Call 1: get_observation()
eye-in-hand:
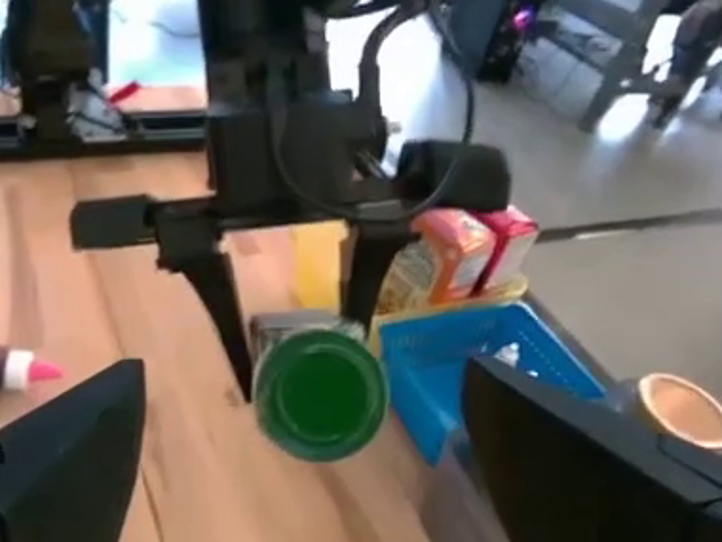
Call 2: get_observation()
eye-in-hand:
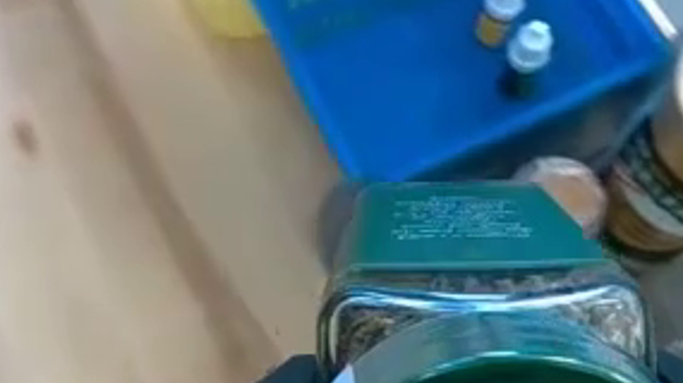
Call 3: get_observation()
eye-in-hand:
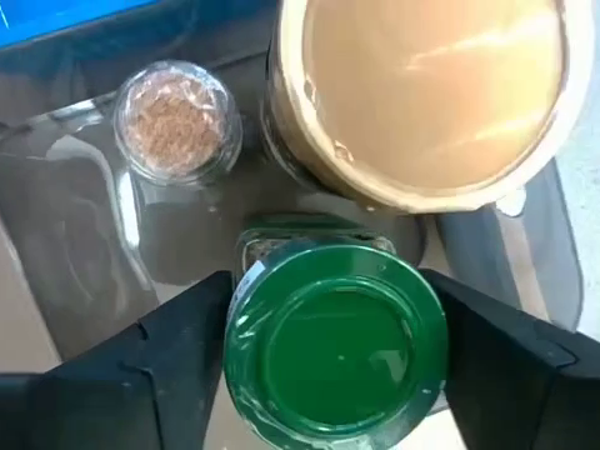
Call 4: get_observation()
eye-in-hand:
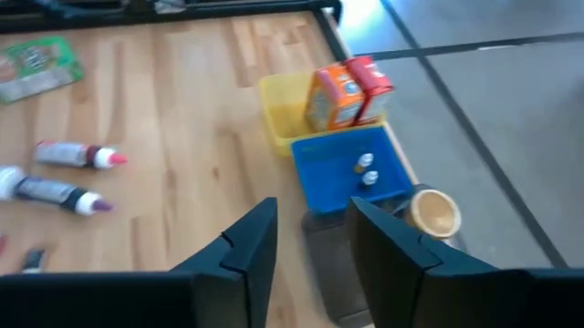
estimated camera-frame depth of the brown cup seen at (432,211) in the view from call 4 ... 0.35 metres
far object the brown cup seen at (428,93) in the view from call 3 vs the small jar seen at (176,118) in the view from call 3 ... the small jar
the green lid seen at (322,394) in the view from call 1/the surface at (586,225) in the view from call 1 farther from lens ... the surface at (586,225) in the view from call 1
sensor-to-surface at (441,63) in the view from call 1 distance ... 3.70 metres
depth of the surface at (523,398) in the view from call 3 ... 0.07 metres
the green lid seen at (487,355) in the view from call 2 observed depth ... 0.07 metres
